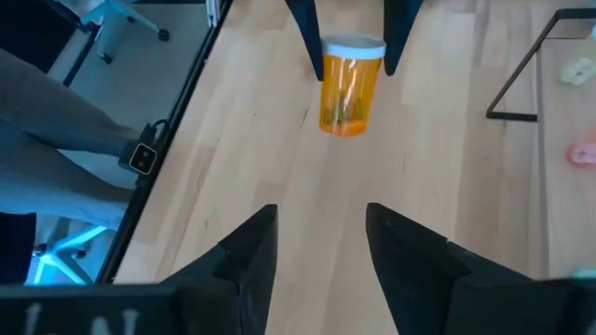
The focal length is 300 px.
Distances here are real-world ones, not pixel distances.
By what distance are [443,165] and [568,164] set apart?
0.553ft

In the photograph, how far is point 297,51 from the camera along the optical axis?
1.807 feet

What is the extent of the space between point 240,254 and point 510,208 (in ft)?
1.393

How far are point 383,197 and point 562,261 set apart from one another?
0.691 feet

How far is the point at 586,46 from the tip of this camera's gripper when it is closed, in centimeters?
29.2

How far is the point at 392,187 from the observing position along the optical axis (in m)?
0.422

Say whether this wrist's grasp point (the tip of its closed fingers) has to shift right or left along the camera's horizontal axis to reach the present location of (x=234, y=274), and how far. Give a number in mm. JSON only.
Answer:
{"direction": "left", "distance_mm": 23}

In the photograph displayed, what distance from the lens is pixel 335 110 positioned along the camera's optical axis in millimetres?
224

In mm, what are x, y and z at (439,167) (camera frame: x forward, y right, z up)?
(418, 199, -3)

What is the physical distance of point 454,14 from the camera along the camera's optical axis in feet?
1.663

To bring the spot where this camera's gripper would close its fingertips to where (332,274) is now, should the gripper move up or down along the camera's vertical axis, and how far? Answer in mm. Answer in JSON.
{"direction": "down", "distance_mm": 126}

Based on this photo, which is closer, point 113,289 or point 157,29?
point 113,289

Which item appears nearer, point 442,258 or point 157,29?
point 442,258

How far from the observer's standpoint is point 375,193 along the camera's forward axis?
424mm

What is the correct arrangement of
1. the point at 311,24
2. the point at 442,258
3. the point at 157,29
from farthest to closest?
1. the point at 157,29
2. the point at 311,24
3. the point at 442,258

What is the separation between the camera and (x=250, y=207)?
1.501ft

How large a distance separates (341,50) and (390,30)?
3.7cm

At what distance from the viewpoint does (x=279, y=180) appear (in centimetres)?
46.3

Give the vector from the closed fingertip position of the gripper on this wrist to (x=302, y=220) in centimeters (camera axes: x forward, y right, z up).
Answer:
(32.4, -0.3, -5.9)

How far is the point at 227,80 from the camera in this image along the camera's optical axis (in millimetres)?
564

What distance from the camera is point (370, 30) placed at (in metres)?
0.533

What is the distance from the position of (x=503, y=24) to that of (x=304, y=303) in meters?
0.531

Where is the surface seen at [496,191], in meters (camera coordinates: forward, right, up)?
(0.390, 0.263, -0.033)

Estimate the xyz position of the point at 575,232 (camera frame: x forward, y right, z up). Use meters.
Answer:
(0.233, 0.220, -0.052)

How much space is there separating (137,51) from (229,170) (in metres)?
1.759

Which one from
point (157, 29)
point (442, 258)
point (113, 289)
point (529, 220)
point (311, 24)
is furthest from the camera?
point (157, 29)

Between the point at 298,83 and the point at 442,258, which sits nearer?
the point at 442,258
